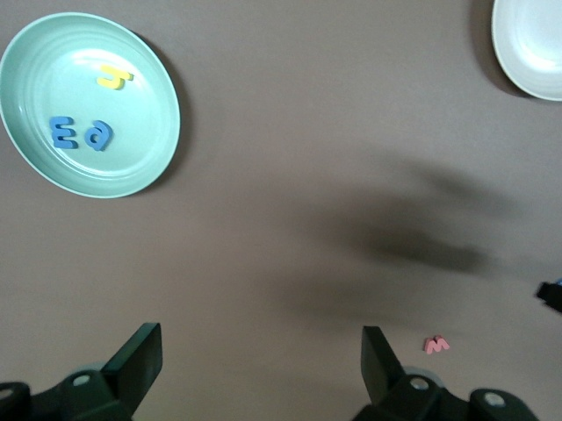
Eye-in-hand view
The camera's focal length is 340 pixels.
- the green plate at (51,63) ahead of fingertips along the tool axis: 0.23m
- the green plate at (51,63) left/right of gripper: Left
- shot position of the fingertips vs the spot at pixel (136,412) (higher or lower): Higher
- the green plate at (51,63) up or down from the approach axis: Up
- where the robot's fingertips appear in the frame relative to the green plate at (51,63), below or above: Below
